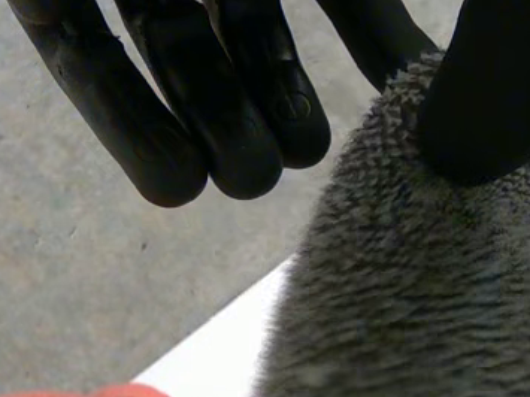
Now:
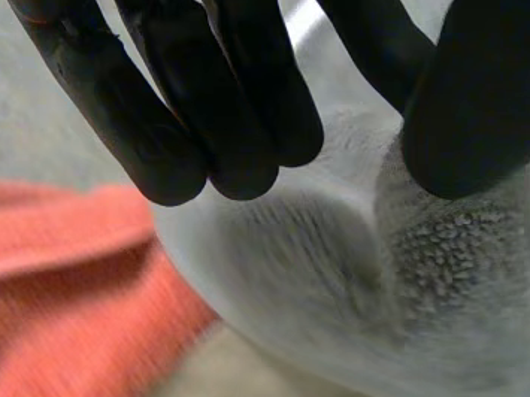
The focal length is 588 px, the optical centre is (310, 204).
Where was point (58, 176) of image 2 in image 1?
[104, 302]
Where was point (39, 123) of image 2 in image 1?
[101, 248]
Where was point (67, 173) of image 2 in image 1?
[114, 301]
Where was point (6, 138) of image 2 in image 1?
[65, 256]
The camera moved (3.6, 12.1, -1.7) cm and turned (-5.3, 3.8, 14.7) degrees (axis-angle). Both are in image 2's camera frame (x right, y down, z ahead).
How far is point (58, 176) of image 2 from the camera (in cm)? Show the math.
In image 1: (104, 302)
Lens distortion: small
Without the rotation = (104, 302) rotated by (5.3, -3.8, -14.7) degrees = (88, 303)
Disparity in y = 303 - 176 = 127 px
Pixels from centre = 303 - 204 = 99 px
Depth = (focal length * move down - pixels from centre * move ahead) / disparity = (588 * 12.1 - 99 * (-1.7)) / 127 = (7114.8 - (-168.3)) / 127 = 7283.1 / 127 = 57.3 cm
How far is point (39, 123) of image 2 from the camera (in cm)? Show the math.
In image 1: (101, 248)
Lens distortion: small
Without the rotation = (101, 248) rotated by (5.3, -3.8, -14.7) degrees = (70, 252)
Disparity in y = 252 - 123 = 129 px
Pixels from centre = 252 - 204 = 48 px
Depth = (focal length * move down - pixels from centre * move ahead) / disparity = (588 * 12.1 - 48 * (-1.7)) / 129 = (7114.8 - (-81.6)) / 129 = 7196.4 / 129 = 55.8 cm
